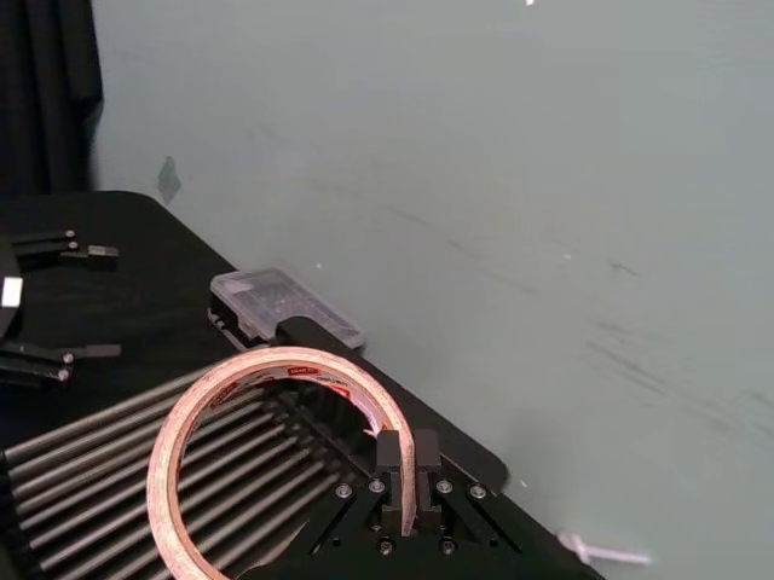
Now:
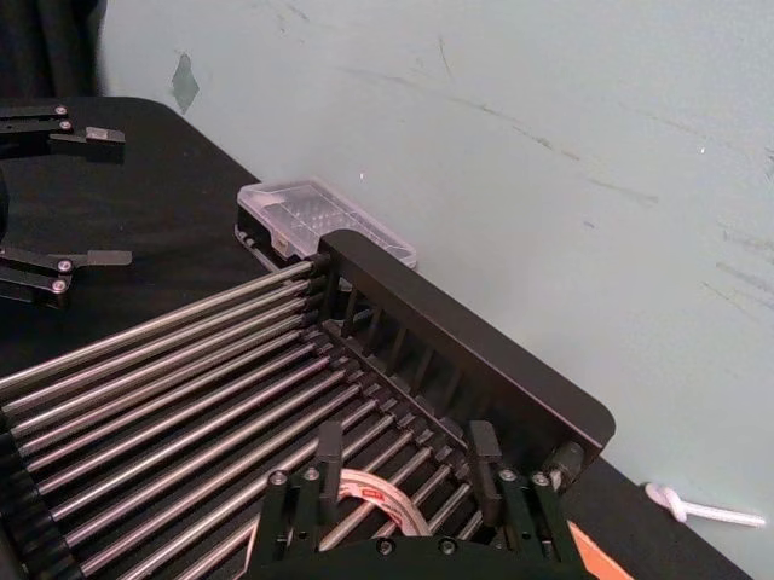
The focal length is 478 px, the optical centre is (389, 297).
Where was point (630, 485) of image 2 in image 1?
[546, 532]
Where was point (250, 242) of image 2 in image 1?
[221, 324]
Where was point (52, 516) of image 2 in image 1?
[40, 566]
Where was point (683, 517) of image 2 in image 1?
[587, 560]
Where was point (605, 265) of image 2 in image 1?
[509, 343]
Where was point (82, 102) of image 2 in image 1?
[76, 196]
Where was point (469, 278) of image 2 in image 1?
[408, 353]
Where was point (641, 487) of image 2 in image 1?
[554, 535]
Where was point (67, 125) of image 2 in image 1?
[74, 244]
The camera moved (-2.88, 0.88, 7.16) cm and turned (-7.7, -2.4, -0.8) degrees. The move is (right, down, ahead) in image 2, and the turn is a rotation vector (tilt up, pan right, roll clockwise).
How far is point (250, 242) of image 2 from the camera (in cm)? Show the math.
In image 1: (221, 324)
Lens distortion: small
Corrected for the turn = (221, 324) rotated by (7.7, 2.4, 0.8) degrees = (243, 258)
Parallax in y = 258 - 242 = 16 px
Pixels from centre = 258 - 297 = -39 px
Depth = (focal length * move down - pixels from centre * move ahead) / parallax = (478 * 0.88 - (-39) * 7.16) / 16 = (420.64 - (-279.24)) / 16 = 699.88 / 16 = 43.7 cm
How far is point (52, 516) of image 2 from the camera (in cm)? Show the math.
In image 1: (40, 566)
Lens distortion: small
Corrected for the turn = (40, 566) rotated by (7.7, 2.4, 0.8) degrees = (87, 477)
Parallax in y = 477 - 516 = -39 px
Pixels from centre = 477 - 297 = 180 px
Depth = (focal length * move down - pixels from centre * move ahead) / parallax = (478 * 0.88 - 180 * 7.16) / (-39) = (420.64 - 1288.8) / (-39) = -868.16 / (-39) = 22.3 cm
